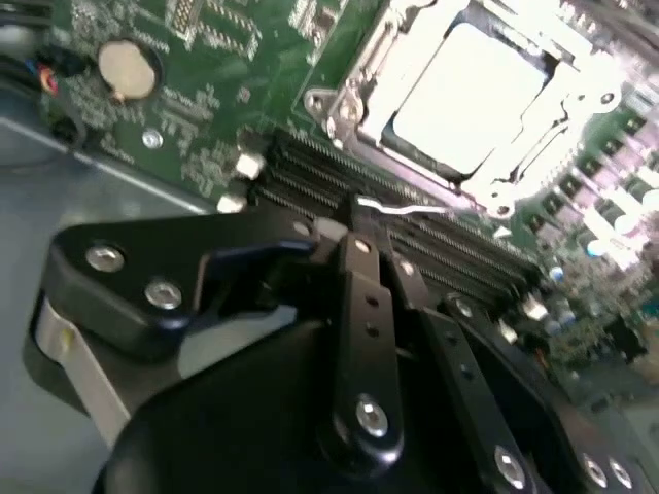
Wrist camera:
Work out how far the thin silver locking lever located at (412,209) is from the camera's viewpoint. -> ~0.180 meters.
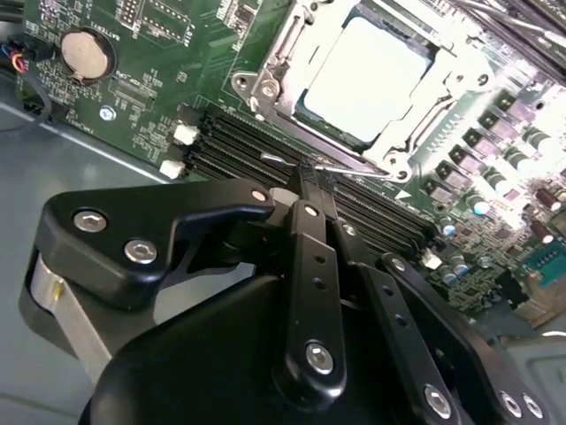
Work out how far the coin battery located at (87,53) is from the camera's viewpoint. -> ~0.153 meters.
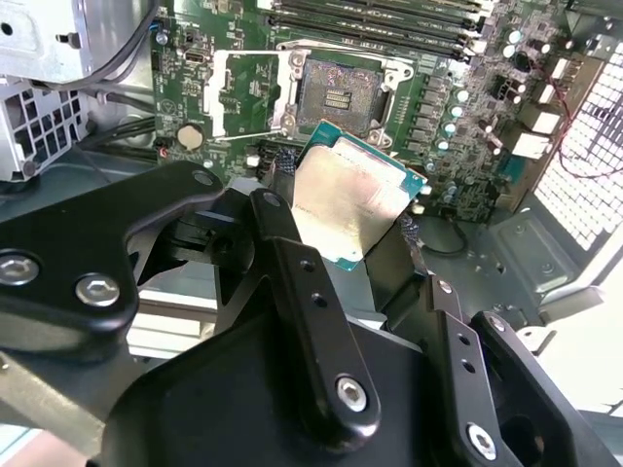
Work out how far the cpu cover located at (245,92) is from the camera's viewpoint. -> ~0.299 meters.
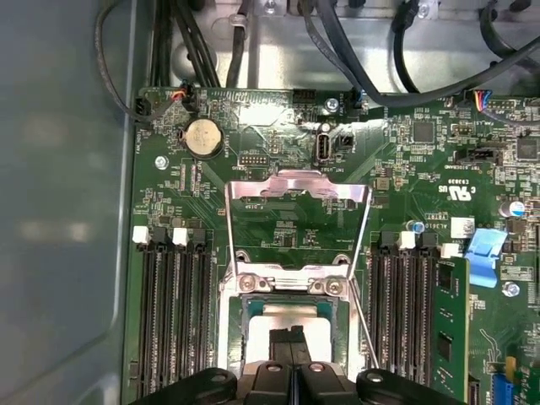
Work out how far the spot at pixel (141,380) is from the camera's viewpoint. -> ~0.180 meters.
